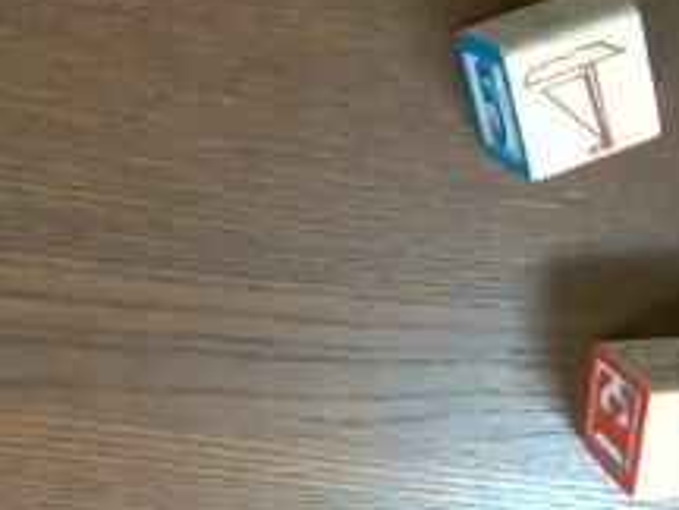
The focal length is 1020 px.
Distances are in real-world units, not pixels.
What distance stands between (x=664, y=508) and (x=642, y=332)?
5.6cm

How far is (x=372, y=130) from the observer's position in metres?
0.233

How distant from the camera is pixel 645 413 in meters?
0.238

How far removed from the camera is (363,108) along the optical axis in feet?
0.759

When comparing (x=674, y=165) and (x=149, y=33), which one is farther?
(x=674, y=165)

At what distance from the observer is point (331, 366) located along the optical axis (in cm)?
25.0

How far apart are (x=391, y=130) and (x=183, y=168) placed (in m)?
0.048

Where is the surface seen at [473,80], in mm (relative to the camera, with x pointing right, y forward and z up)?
(30, 227, 39)

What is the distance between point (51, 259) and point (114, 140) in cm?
3.0

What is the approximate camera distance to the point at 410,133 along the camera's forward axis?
23.5 cm

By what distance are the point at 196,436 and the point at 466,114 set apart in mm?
100

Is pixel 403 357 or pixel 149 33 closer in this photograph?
pixel 149 33

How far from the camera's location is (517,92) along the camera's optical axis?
0.206m

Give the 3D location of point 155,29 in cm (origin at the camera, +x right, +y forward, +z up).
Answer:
(-3.9, 21.6, 4.8)

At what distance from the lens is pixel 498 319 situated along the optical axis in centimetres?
25.6

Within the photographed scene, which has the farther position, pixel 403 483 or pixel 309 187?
pixel 403 483

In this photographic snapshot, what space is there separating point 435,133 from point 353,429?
7.7cm

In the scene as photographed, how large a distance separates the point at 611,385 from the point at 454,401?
1.55 inches

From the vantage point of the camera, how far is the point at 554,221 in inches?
9.87

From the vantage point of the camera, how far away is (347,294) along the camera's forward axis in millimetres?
244

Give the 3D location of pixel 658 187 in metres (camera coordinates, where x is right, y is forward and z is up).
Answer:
(0.080, 0.254, 0.017)
